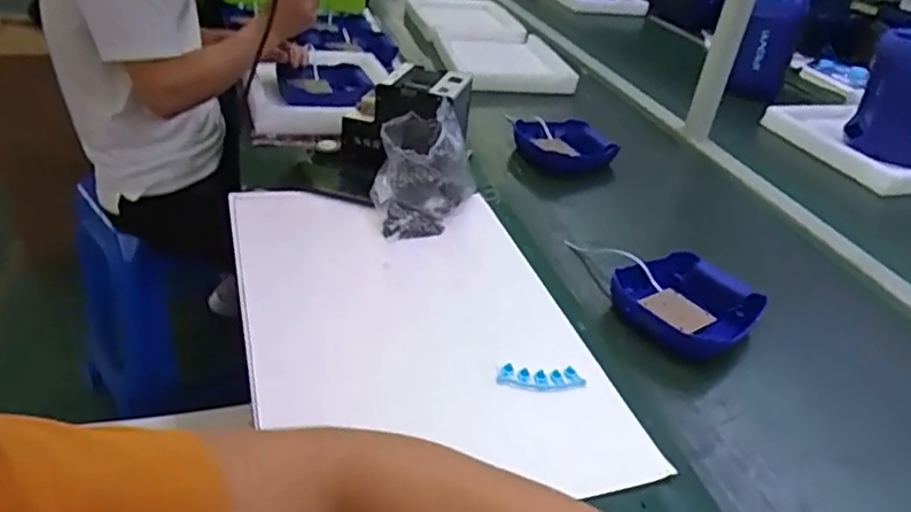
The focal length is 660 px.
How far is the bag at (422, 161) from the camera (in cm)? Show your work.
Endpoints: (442, 100), (442, 233)
Actual size ≈ 19.8 cm
Apparent size = 233 - 100 = 133 px
Depth = focal length · actual size / apparent size = 660 · 19.8 / 133 = 98.3 cm
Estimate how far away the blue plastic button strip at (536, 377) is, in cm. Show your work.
Endpoints: (496, 376), (586, 381)
Actual size ≈ 9.9 cm
Apparent size = √((586 - 496)² + (381 - 376)²) = 90 px
Depth = focal length · actual size / apparent size = 660 · 9.9 / 90 = 72.6 cm
